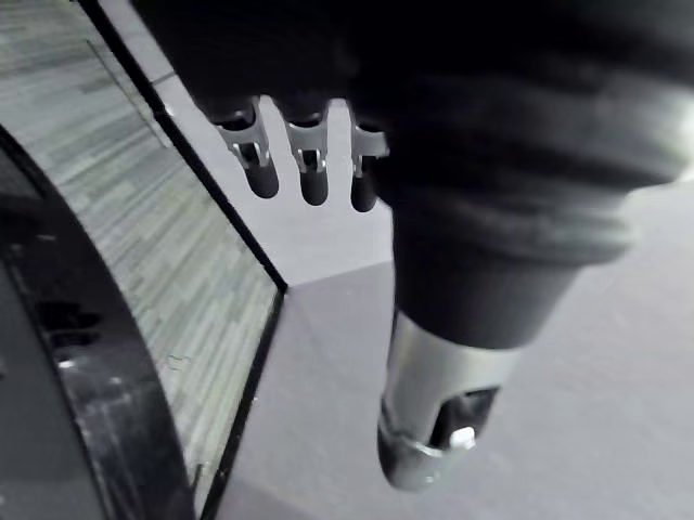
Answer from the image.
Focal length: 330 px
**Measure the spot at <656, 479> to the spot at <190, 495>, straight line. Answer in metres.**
0.814 m

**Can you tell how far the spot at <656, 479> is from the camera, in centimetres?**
57.5 cm

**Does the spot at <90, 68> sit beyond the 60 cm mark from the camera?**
yes

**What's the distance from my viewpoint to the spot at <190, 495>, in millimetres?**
124 mm

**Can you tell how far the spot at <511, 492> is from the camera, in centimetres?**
63.1 cm

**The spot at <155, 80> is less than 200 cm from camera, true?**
yes

